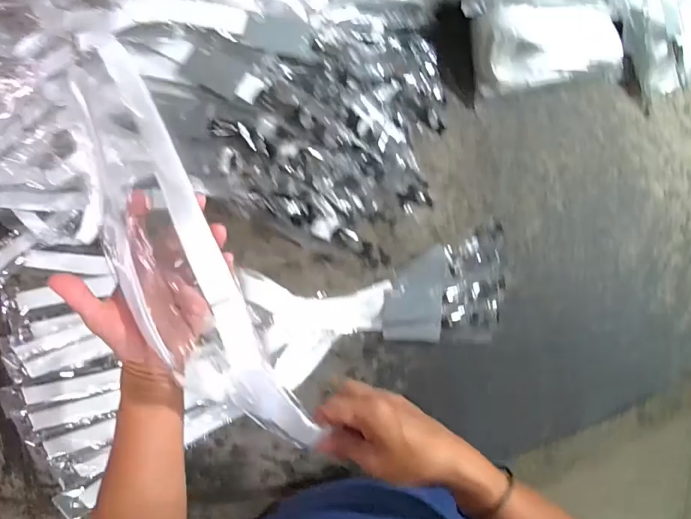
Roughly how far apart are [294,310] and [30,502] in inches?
20.89

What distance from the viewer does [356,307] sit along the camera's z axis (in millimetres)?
555

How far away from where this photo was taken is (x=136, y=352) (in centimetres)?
37.3

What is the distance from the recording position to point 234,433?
56.1cm

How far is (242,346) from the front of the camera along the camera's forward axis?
1.184ft

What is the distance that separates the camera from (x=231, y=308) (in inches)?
14.04

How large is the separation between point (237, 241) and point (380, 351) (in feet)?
0.757

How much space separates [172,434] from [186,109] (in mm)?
331

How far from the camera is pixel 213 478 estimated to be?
556mm

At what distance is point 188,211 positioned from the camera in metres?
0.362

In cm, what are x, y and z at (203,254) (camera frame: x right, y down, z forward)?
(-11.2, -0.4, 35.3)

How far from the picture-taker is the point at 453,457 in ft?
1.125

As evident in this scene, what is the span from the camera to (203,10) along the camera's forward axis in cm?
42.2

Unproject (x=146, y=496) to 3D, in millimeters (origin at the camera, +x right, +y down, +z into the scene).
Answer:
(-164, 216, 344)

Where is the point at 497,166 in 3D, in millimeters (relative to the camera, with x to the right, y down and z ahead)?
(209, -118, 587)

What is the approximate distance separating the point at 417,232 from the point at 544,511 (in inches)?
14.39
